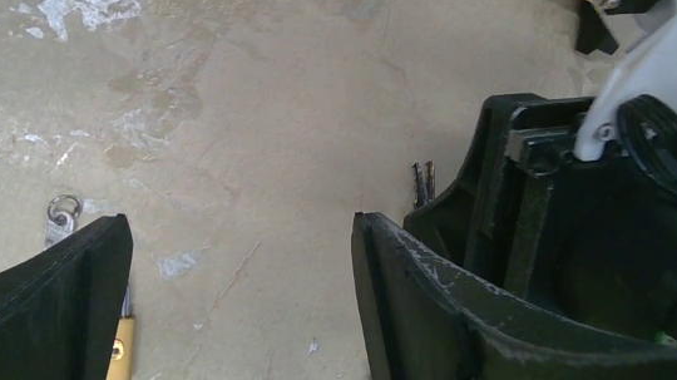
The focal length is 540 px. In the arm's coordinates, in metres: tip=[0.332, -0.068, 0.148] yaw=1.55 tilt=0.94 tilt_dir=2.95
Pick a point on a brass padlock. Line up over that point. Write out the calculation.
Brass padlock: at (124, 368)
Where the gripper would land: (194, 206)
Offset right in the picture ~ -0.033 m
Offset up in the picture ~ -0.079 m
Picture right, in the arm's axes = (cos(yaw), sin(yaw)) = (cos(1.55), sin(1.55)) = (0.021, 1.000)
Picture up, in the arm's axes = (-sin(yaw), cos(yaw)) = (-1.000, 0.021)
Move = offset right * picture right + offset up * picture up = -0.033 * (0.021, 1.000) + (-0.079) * (-1.000, 0.021) = (0.078, -0.035) m
Goal = tip + move = (0.332, -0.068) + (0.078, -0.035) = (0.410, -0.103) m
Length of the move = sqrt(0.078**2 + (-0.035)**2) = 0.085 m
Lined up to begin with (within 0.02 m)? 0.085 >= 0.02, so no
